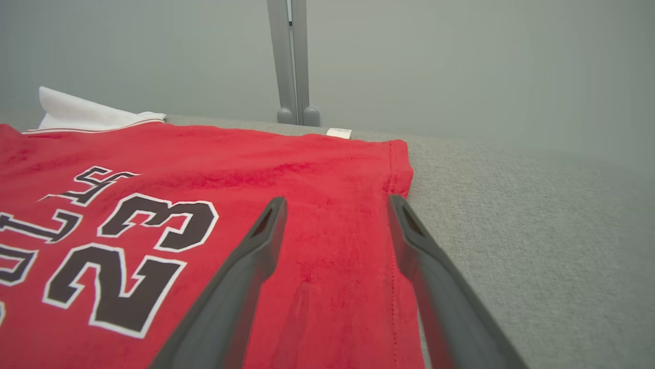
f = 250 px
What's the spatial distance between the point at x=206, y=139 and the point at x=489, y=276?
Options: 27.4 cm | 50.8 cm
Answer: 27.4 cm
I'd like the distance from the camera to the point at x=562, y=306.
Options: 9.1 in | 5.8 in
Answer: 5.8 in
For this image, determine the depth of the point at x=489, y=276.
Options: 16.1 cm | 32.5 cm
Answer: 16.1 cm
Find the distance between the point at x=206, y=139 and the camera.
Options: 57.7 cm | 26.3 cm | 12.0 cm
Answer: 26.3 cm
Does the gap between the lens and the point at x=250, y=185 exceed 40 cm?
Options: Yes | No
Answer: No
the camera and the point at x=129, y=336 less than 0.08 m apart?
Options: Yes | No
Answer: No
